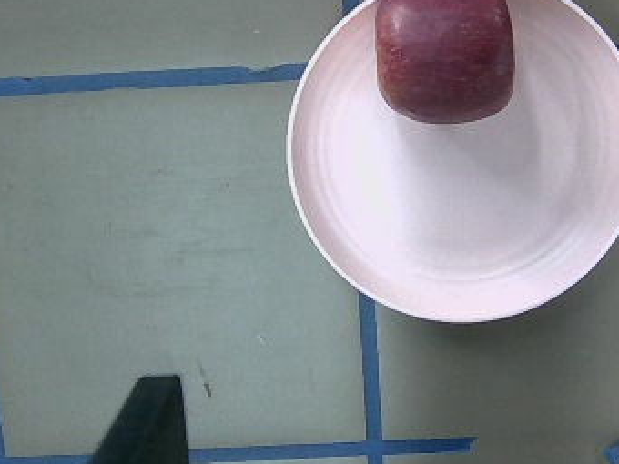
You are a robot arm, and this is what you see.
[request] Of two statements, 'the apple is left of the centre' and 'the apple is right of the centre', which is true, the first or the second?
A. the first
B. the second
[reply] B
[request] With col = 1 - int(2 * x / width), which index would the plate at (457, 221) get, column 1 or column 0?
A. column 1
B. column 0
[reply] B
